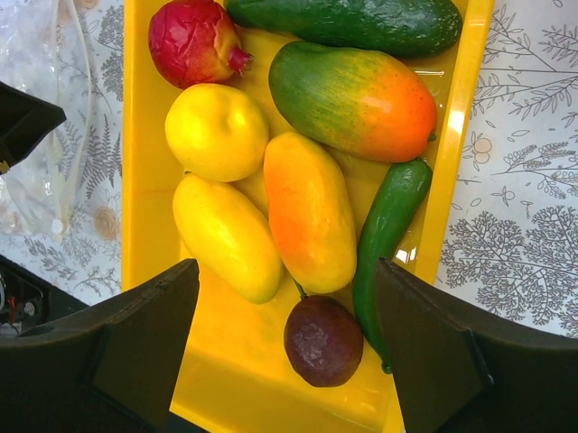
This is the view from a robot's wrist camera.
To move the cucumber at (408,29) closer to the middle of the picture, which way would it have to go, right or left?
left
If this image were a map with north pointing down, which of the cucumber or the dark purple fruit at (323,337) would lie further north?
the dark purple fruit
Where would you grab the cucumber, its left or right side, to pull it out toward the nearest side edge of the image?
right
